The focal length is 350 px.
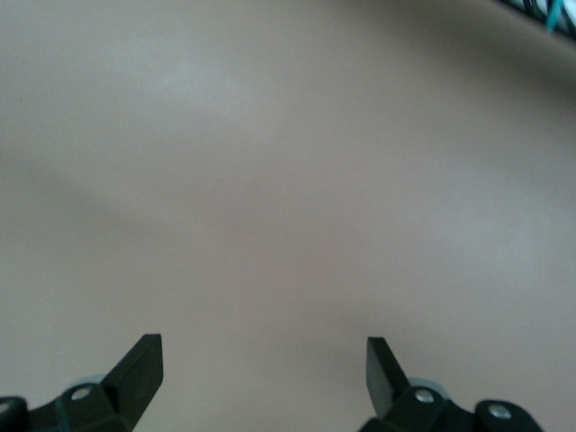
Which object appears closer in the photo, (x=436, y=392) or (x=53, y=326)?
(x=436, y=392)

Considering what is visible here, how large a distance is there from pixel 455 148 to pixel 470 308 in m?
0.255

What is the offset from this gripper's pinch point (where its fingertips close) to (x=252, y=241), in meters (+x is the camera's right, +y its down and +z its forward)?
(-0.049, -0.021, 0.388)

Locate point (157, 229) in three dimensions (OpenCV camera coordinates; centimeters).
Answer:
(-21.2, 2.0, 55.3)

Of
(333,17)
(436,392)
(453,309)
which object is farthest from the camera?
(453,309)

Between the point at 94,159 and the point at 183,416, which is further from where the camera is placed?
the point at 183,416

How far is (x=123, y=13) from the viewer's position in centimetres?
52.0

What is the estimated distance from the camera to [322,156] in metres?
0.536

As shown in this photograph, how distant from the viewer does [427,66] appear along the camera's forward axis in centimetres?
51.9

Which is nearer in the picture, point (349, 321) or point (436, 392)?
point (436, 392)

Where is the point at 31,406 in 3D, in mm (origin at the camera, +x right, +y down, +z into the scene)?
(-437, 319, 583)

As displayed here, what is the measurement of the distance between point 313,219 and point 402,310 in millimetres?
207

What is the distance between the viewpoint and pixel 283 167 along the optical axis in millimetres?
539

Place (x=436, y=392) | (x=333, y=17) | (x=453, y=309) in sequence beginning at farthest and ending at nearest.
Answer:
(x=453, y=309), (x=333, y=17), (x=436, y=392)

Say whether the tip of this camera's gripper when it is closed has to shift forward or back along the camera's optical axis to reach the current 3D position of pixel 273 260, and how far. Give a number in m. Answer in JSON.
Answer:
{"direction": "forward", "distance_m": 0.390}

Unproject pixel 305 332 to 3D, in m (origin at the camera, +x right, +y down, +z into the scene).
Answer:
(0.025, 0.187, 0.565)

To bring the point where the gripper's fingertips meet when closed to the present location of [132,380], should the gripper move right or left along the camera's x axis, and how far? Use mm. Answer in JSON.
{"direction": "left", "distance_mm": 44}

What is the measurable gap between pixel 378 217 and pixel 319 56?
26.1 cm

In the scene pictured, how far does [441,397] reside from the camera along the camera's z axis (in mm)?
103

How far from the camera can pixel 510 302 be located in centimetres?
55.4

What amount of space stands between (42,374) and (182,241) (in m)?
0.333

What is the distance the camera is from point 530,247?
0.545 metres

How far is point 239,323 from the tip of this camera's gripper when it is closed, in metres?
0.423

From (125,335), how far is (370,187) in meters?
0.464

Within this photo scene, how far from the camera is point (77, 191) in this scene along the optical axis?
548 mm

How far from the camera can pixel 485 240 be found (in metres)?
0.545
